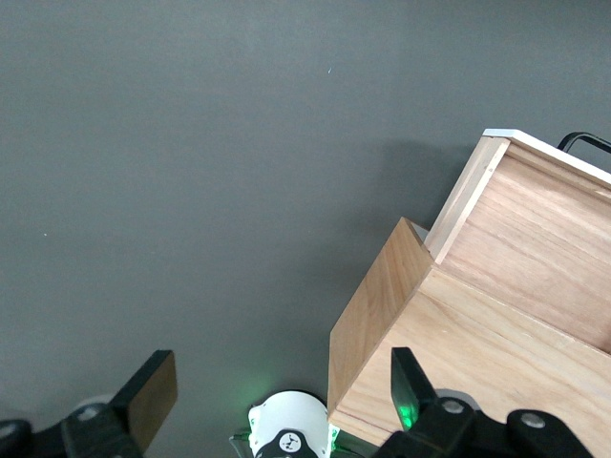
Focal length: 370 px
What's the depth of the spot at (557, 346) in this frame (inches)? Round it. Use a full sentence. The depth of the spot at (557, 346) is 17 in.
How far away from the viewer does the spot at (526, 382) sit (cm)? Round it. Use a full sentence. Looking through the camera, the spot at (526, 382) is about 45 cm away.
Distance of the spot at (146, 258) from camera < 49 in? yes
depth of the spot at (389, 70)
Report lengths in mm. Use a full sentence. The camera is separated from the spot at (389, 70) by 541 mm.
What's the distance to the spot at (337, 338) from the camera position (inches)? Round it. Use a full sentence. The camera sees the spot at (337, 338) at a depth of 25 in.
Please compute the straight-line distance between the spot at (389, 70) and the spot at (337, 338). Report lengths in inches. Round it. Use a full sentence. Taking depth into account, the spot at (389, 70) and the spot at (337, 338) are 17 in apart.
